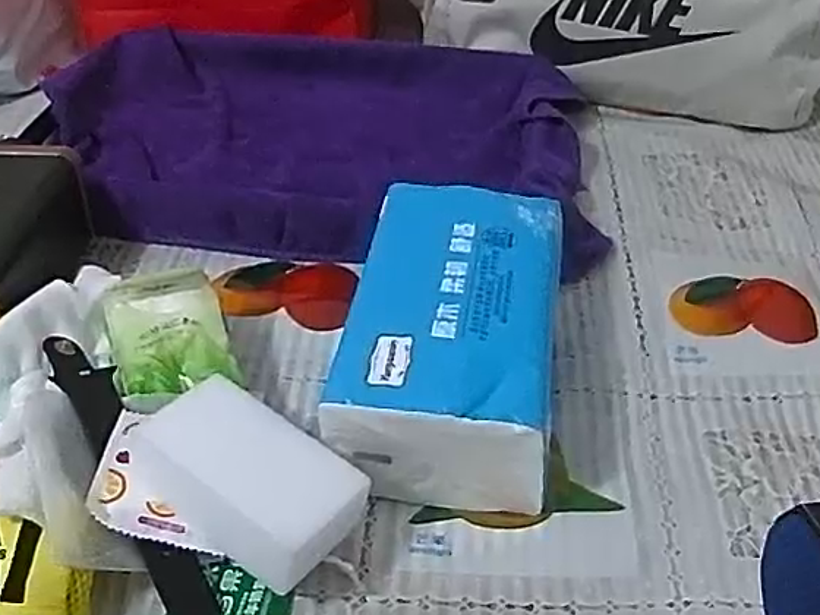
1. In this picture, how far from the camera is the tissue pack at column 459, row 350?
0.354m
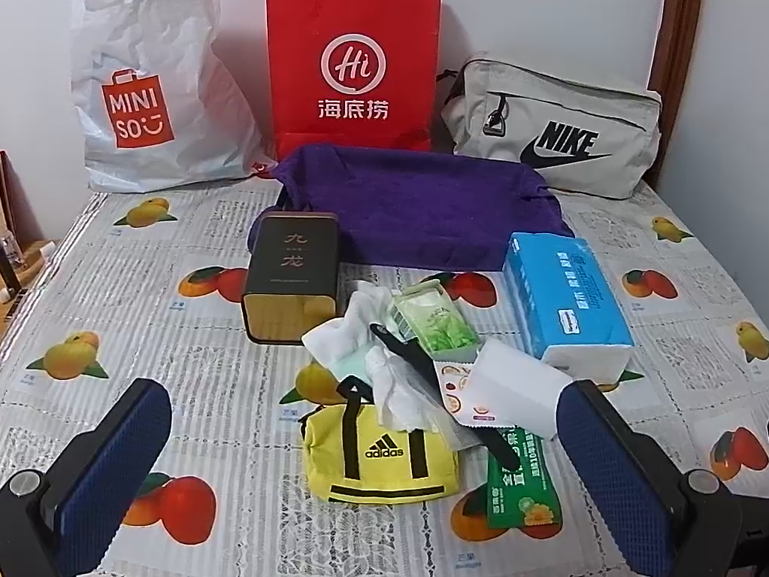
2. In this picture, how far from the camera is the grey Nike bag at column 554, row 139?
0.615m
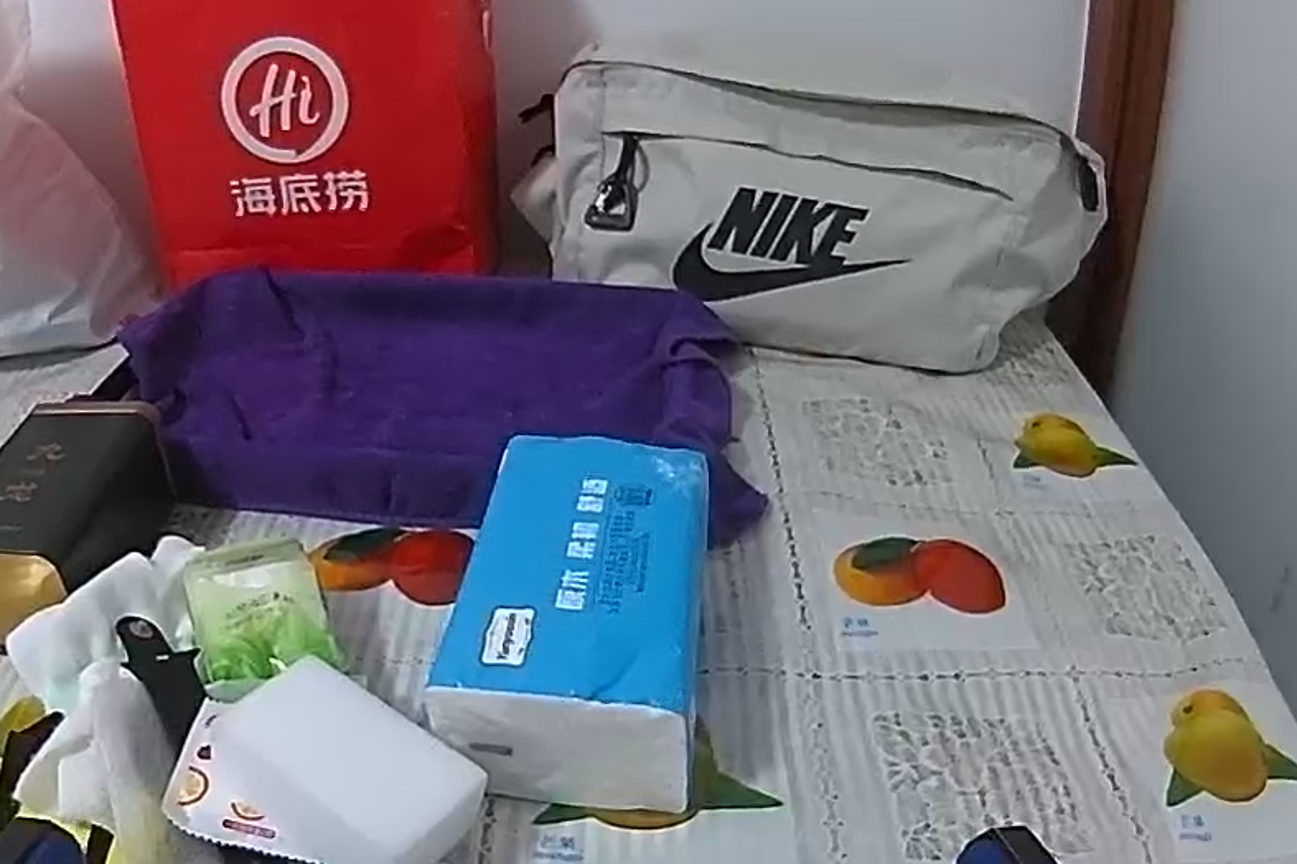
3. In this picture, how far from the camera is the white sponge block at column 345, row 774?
0.311m
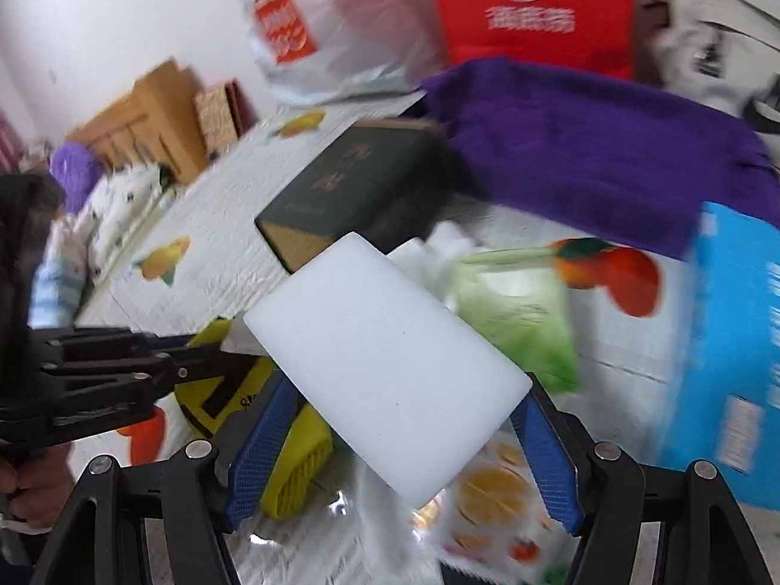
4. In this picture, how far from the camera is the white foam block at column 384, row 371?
0.102m
